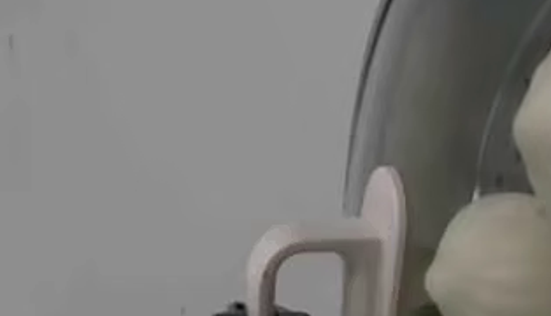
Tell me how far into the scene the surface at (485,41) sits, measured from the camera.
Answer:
The surface at (485,41) appears at a camera distance of 25.0 cm.
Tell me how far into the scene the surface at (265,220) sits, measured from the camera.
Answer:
The surface at (265,220) appears at a camera distance of 48.8 cm.
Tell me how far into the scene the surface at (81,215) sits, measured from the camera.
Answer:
The surface at (81,215) appears at a camera distance of 46.9 cm.
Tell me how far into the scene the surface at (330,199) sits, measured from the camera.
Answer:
The surface at (330,199) appears at a camera distance of 49.2 cm.
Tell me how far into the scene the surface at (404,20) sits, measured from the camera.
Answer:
The surface at (404,20) appears at a camera distance of 25.6 cm.
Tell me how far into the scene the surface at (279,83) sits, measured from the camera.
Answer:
The surface at (279,83) appears at a camera distance of 47.6 cm.
